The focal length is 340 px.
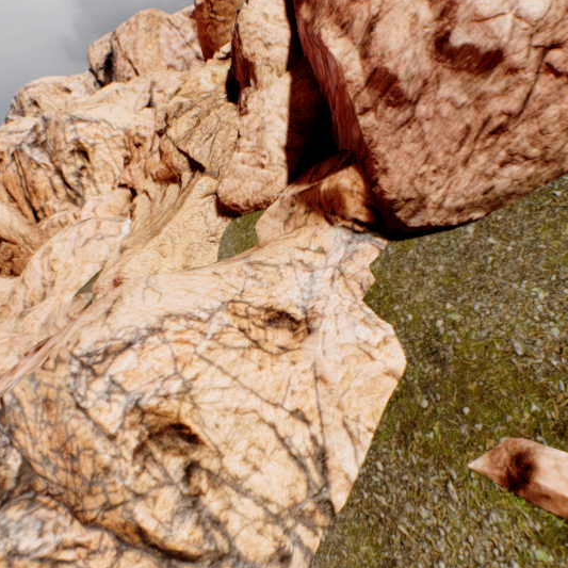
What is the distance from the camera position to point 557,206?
143 inches

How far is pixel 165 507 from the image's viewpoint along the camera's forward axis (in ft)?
9.87

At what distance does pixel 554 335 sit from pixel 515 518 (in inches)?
62.6

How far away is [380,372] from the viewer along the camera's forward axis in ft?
12.7

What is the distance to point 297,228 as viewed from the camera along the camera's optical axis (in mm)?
5618

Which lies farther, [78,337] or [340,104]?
[340,104]

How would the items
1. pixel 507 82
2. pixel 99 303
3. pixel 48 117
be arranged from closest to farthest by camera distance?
pixel 507 82 → pixel 99 303 → pixel 48 117

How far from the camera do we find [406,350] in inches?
155

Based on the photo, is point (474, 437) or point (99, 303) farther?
point (99, 303)

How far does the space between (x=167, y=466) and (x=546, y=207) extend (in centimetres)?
463

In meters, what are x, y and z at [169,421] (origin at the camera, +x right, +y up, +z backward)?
(-1.16, -1.40, -3.32)

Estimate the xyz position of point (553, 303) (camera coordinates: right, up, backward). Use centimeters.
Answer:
(247, -19, -324)

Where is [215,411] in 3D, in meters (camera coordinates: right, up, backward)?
(-0.72, -1.35, -3.48)

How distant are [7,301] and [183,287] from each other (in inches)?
443

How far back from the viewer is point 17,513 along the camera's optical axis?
3.20m

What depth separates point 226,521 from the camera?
3.23 meters

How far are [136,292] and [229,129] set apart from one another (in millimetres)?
4873

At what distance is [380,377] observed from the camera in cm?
385

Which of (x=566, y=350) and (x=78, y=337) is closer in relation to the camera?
(x=566, y=350)

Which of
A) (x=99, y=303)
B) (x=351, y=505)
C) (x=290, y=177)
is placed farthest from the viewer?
(x=290, y=177)

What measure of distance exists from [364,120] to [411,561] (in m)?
4.81

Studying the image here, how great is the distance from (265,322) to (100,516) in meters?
2.58

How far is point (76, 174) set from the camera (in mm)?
39507
